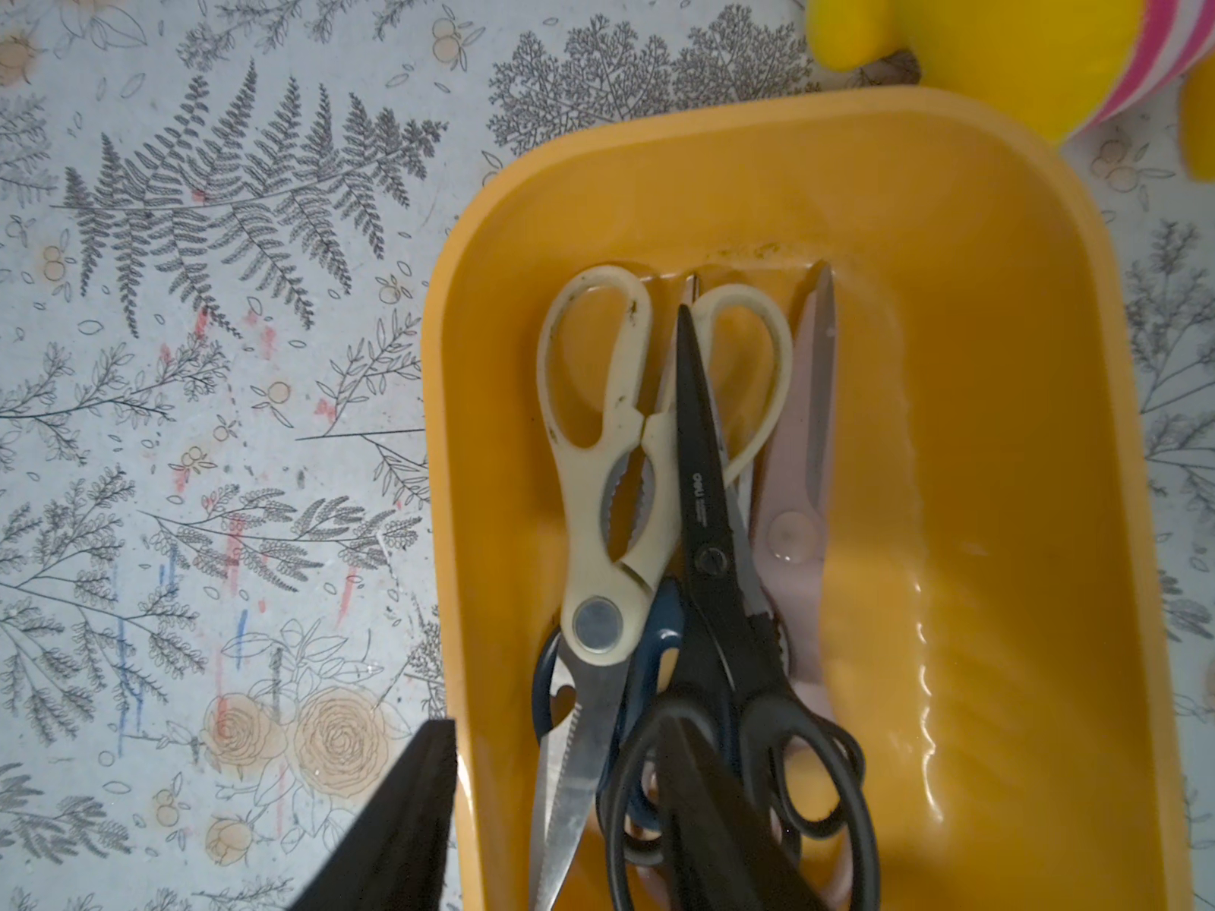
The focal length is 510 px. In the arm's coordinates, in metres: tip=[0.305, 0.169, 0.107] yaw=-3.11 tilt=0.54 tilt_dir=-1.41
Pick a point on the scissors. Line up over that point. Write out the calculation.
Scissors: pixel (610, 586)
Going straight down, the gripper lands at: (573, 647)
Error right in the picture ≈ 0.012 m
Error up in the picture ≈ 0.017 m
Picture right, in the arm's axes = (cos(yaw), sin(yaw)) = (cos(-3.11), sin(-3.11)) = (-1.000, -0.032)
Picture up, in the arm's axes = (-sin(yaw), cos(yaw)) = (0.032, -1.000)
Move = error right × picture right + error up × picture up = 0.012 × (-1.000, -0.032) + 0.017 × (0.032, -1.000) = (-0.011, -0.017) m
Goal = tip + move = (0.305, 0.169) + (-0.011, -0.017) = (0.294, 0.152) m
Distance to move = √((-0.011)² + (-0.017)²) = 0.02025 m
Lined up before moving (within 0.02 m)? 0.02025 ≥ 0.02, so no
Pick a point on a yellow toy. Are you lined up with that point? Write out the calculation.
Yellow toy: pixel (1061, 61)
Going straight down, the gripper lands at: (573, 647)
Error right in the picture ≈ 0.121 m
Error up in the picture ≈ 0.142 m
Picture right, in the arm's axes = (cos(yaw), sin(yaw)) = (cos(-3.11), sin(-3.11)) = (-1.000, -0.032)
Picture up, in the arm's axes = (-sin(yaw), cos(yaw)) = (0.032, -1.000)
Move = error right × picture right + error up × picture up = 0.121 × (-1.000, -0.032) + 0.142 × (0.032, -1.000) = (-0.116, -0.146) m
Goal = tip + move = (0.305, 0.169) + (-0.116, -0.146) = (0.189, 0.023) m
Distance to move = √((-0.116)² + (-0.146)²) = 0.186 m
Lined up (within 0.02 m)? 0.186 ≥ 0.02, so no
